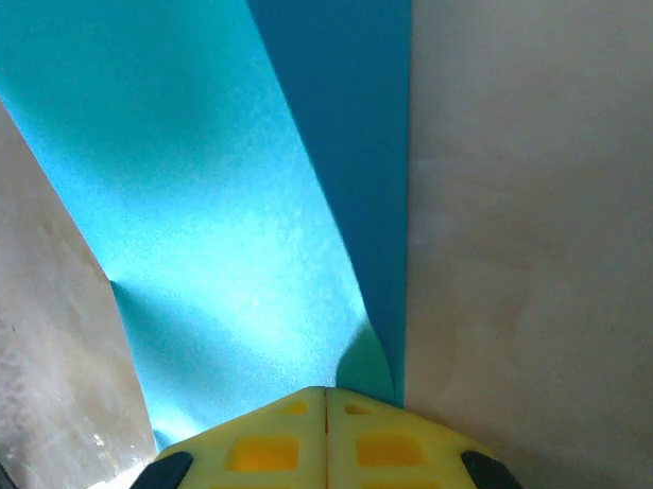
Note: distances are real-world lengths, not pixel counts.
Pixel (17, 128) and pixel (213, 95) sit about 12.6 cm from each other.
Looking through the camera, pixel (621, 454) is about 6.0 cm away.
Comparing how far pixel (134, 342) and pixel (559, 404) are from the camera, the nearer is pixel (559, 404).
The distance between the lens and pixel (17, 128) is 16.3 cm.
Seen from the camera, pixel (503, 105) lies at a depth of 5.8 cm.
The estimated depth of pixel (402, 196) from the camera is 6.9 cm.
